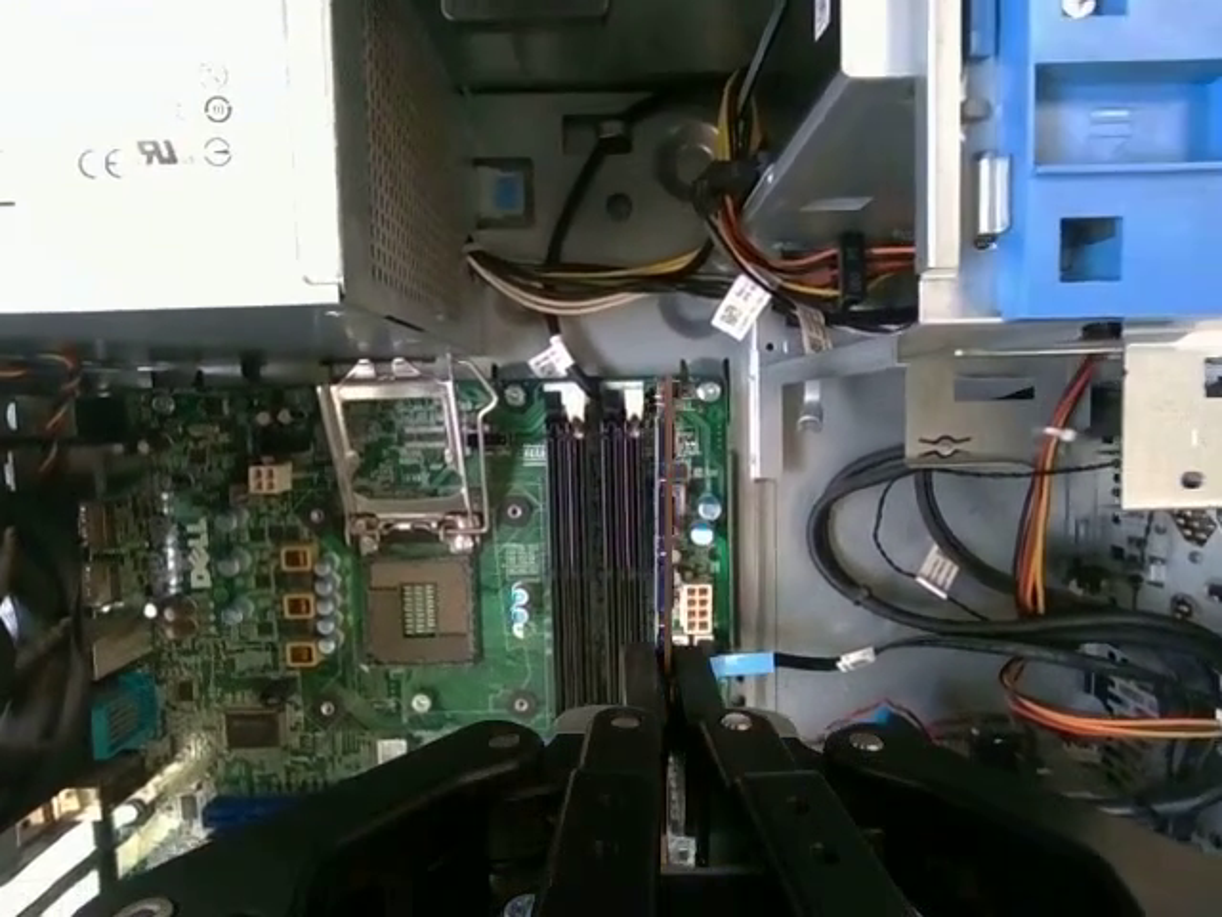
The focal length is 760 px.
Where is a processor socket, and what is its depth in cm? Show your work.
Position in the image: (411, 612)
Endpoints: (367, 611), (472, 611)
Apparent size = 472 - 367 = 105 px
Real size ≈ 3.9 cm
Distance = focal length · real size / apparent size = 760 · 3.9 / 105 = 28.2 cm
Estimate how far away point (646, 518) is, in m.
0.278
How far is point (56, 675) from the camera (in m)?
0.226
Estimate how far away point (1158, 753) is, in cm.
24.2
